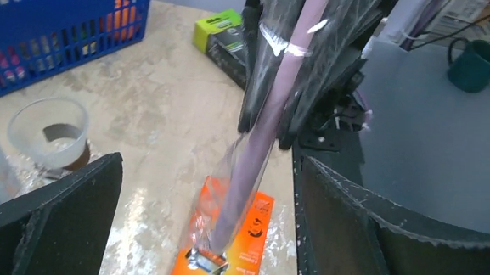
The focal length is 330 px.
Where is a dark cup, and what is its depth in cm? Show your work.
Pixel: (470, 72)
Edges: (470, 42), (470, 92)
Span in pixels = 92 - 42 = 50 px
Physical span: about 11.2 cm
Depth = focal length * physical span / span in pixels = 330 * 11.2 / 50 = 73.9 cm
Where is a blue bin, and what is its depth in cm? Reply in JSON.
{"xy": [27, 24], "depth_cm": 45.4}
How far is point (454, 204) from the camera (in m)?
0.531
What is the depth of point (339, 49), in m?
0.109
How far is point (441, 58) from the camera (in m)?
0.801
